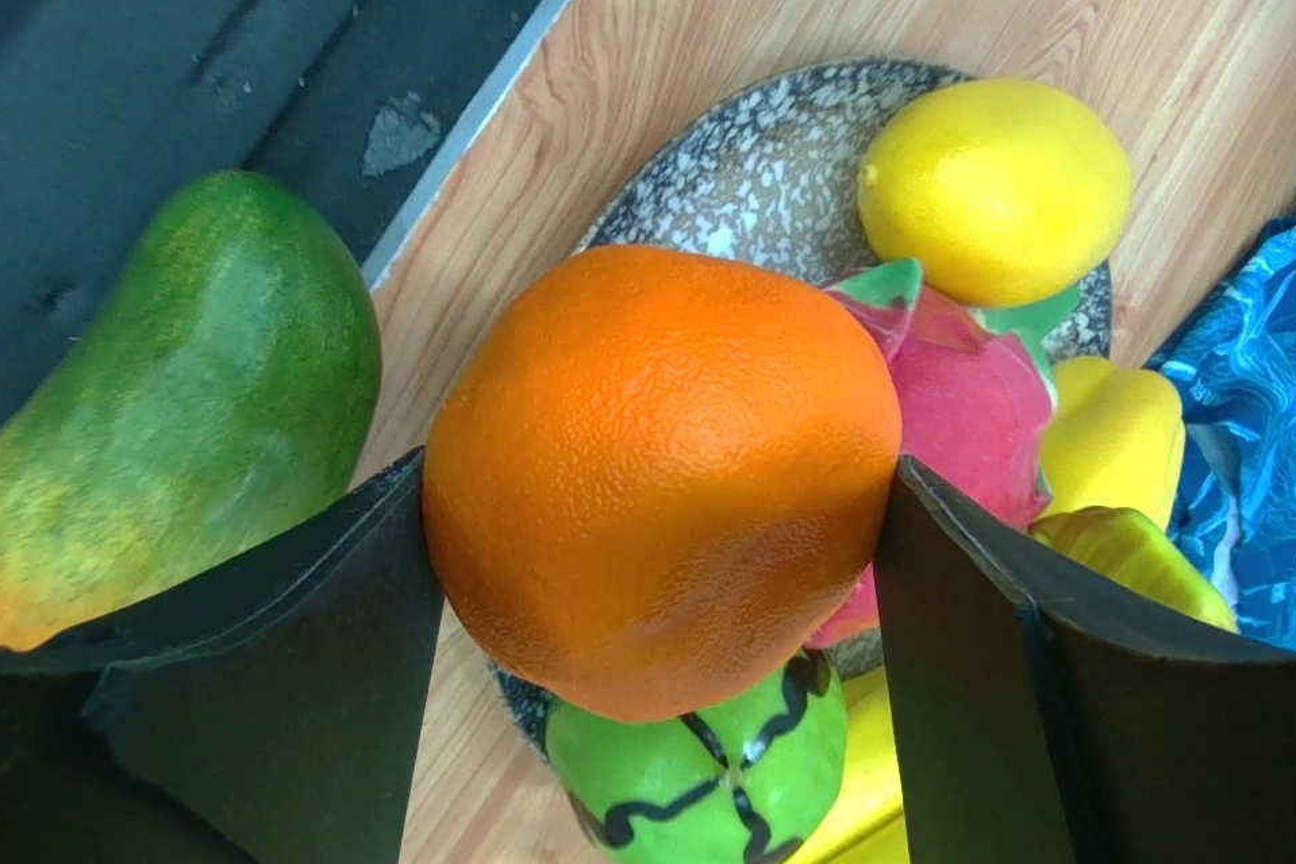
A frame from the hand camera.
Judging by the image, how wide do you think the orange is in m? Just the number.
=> 0.067
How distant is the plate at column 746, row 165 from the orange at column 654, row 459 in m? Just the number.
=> 0.154
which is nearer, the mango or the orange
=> orange
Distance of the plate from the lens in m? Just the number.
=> 0.248
